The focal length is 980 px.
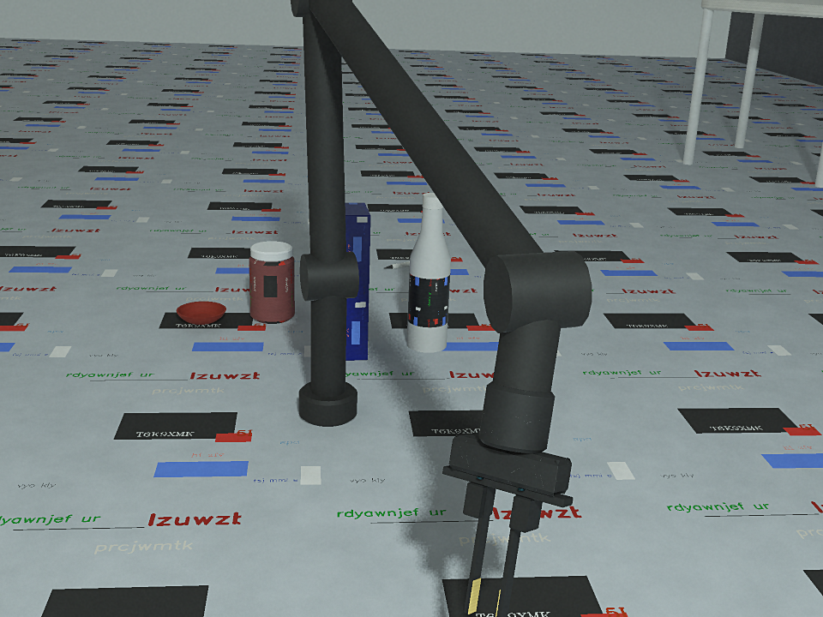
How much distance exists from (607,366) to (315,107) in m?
0.588

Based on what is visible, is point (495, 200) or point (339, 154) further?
point (339, 154)

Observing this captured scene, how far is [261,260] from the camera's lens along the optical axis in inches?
58.74

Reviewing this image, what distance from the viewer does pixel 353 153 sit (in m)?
2.799

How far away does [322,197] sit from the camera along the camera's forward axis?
3.728ft

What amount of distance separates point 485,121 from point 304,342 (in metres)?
2.120

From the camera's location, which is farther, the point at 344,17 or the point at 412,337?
the point at 412,337

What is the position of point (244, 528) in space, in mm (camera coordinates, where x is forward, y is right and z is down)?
(994, -170, 224)

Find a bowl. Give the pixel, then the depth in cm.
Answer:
[201,312], 155.0 cm

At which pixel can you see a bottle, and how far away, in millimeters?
[429, 282], 1404 millimeters

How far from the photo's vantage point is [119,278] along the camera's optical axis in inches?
67.03

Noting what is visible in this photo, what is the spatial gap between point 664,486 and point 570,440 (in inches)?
5.45

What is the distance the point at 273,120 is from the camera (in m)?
3.274

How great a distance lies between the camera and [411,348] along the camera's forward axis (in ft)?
4.764

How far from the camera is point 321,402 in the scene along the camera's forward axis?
1197 millimetres

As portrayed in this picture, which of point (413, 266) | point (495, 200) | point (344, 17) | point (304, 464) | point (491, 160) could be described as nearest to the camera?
point (495, 200)

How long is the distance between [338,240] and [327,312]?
8.8 cm

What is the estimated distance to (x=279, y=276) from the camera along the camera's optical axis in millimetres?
1498

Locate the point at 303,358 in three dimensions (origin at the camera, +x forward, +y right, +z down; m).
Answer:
(1.405, -0.156, 0.072)
